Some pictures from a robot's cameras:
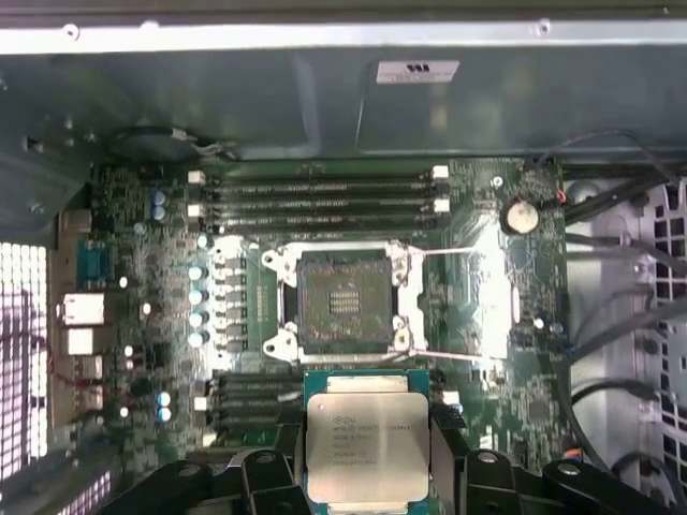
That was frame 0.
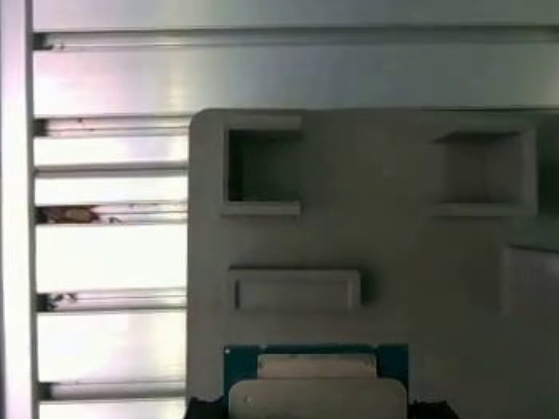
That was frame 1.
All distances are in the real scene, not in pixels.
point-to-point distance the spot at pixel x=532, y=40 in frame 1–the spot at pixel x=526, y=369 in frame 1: 152 millimeters.
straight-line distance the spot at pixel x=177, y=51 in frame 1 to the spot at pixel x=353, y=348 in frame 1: 180 millimeters.
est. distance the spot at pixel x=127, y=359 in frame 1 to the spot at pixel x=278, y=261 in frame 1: 82 millimeters.
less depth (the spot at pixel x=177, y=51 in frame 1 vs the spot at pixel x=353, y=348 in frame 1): The spot at pixel x=353, y=348 in frame 1.
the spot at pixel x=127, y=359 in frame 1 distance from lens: 286 millimeters.
